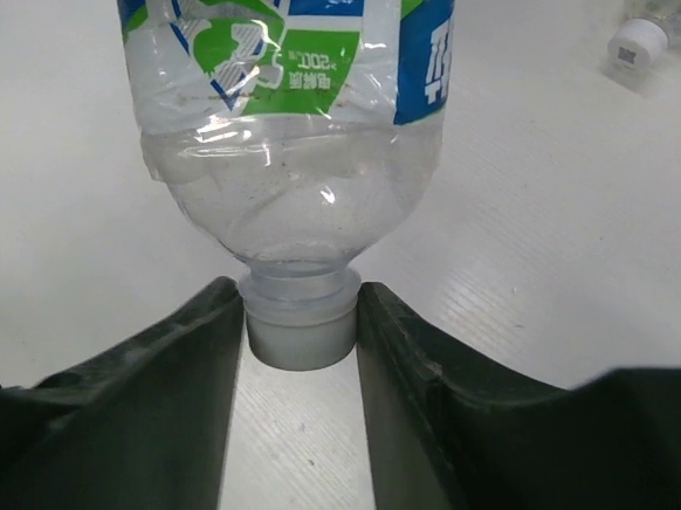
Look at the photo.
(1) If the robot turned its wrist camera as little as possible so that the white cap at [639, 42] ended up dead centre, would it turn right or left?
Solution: right
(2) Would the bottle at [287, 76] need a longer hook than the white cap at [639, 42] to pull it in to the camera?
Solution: no
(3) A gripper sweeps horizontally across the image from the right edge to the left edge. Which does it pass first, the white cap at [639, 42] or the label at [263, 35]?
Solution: the white cap
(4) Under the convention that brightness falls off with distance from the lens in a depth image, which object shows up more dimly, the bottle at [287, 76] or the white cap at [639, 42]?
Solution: the white cap
